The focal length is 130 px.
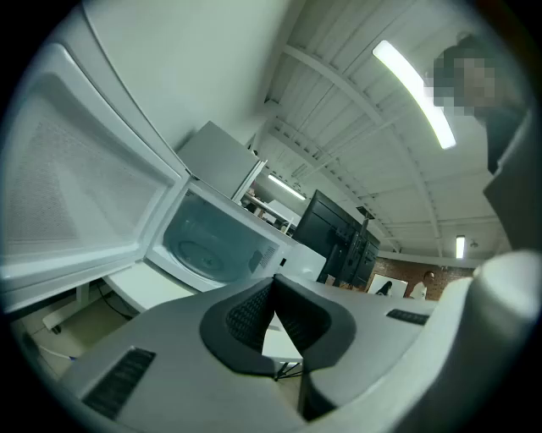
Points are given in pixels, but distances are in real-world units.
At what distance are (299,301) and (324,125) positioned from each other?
7.569 feet

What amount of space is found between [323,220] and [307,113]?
5.496ft

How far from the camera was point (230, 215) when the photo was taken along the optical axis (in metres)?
0.312

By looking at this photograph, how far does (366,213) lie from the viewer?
143.1 centimetres

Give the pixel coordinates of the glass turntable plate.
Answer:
(201,251)

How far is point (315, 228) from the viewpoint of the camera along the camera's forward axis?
3.915 ft

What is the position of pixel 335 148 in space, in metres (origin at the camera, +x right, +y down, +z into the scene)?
(1.100, -1.172, 1.929)

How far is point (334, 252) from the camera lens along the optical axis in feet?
4.128

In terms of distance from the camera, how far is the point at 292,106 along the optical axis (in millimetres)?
1629

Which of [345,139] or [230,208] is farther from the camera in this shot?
[345,139]

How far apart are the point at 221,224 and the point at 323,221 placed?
1.001 metres

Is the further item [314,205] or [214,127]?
[314,205]

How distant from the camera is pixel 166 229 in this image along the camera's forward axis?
11.85 inches

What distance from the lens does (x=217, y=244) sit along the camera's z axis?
531 millimetres

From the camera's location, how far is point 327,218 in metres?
1.240

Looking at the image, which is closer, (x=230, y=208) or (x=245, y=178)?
(x=230, y=208)

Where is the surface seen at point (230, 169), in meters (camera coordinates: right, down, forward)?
(-0.289, -0.325, 0.840)

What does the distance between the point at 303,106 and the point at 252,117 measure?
0.794 meters
